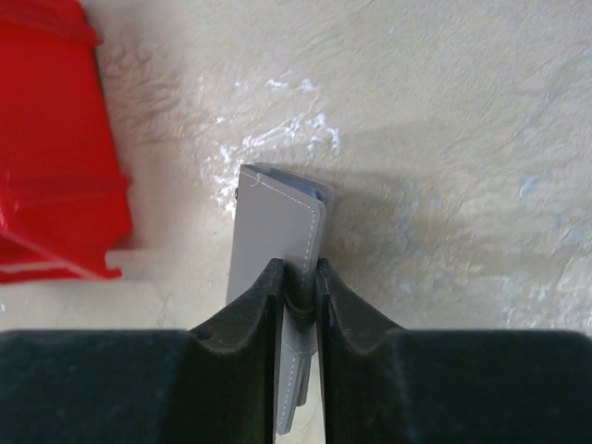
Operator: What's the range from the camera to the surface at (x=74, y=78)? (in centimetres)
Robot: 20.5
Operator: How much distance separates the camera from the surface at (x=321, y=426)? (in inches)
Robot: 8.3
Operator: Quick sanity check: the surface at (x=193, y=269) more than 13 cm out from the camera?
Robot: Yes.
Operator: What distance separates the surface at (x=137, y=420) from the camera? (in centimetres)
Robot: 3.0
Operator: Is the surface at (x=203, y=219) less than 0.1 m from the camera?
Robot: No.
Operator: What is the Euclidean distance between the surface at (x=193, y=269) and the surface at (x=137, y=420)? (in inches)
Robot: 8.1
